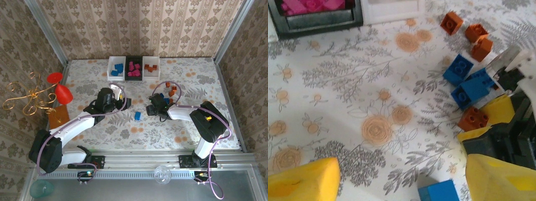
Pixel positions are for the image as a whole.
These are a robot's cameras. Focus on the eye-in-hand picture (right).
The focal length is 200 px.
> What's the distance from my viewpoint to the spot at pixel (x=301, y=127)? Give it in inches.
Roughly 9.2in from the viewpoint.
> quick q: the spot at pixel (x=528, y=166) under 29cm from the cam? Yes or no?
Yes
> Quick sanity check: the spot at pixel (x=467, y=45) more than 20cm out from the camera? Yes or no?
Yes
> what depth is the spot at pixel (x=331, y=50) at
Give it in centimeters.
I'd say 29.7cm.
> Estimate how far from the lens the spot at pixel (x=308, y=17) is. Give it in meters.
Close to 0.261m.
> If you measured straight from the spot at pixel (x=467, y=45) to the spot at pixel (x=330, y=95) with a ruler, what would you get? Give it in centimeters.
Around 27.8cm.
